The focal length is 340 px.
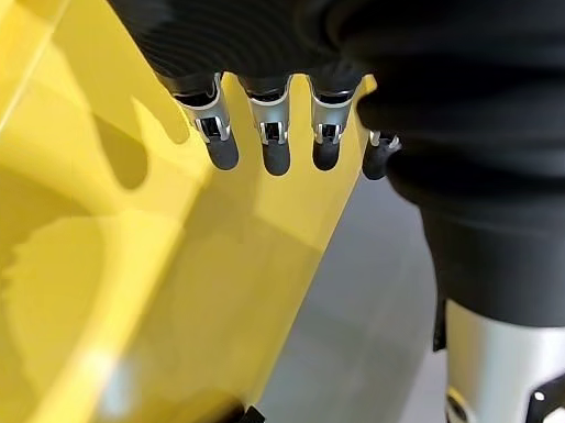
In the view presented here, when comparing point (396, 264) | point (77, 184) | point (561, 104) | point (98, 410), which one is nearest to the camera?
point (561, 104)

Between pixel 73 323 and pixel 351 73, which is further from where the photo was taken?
pixel 73 323

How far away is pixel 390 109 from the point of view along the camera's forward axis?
0.189 feet

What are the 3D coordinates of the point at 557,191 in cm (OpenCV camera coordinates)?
(3.7, -0.3, 4.6)

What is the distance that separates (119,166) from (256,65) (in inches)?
3.99

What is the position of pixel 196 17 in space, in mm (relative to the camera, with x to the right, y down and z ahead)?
(-19, -44, 84)

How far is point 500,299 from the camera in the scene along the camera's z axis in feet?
0.18

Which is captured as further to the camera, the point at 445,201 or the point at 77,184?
the point at 77,184

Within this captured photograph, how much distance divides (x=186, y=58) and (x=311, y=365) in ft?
2.04

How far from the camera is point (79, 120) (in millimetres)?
147

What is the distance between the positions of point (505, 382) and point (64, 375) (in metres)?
0.20

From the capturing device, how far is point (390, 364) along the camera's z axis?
585mm

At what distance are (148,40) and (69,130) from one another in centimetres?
7.3

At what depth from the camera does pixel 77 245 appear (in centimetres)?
16.0

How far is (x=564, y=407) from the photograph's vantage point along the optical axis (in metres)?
0.06

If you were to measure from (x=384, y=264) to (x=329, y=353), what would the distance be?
0.639 feet

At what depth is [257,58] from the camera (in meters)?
0.10

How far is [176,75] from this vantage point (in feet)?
0.36

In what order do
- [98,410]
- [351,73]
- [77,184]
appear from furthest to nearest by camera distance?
[98,410] > [77,184] > [351,73]

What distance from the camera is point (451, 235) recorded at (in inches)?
2.24

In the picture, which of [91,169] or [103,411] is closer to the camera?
[91,169]

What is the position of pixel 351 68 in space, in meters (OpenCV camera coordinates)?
(0.023, -0.047, 0.121)

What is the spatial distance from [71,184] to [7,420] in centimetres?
11.5
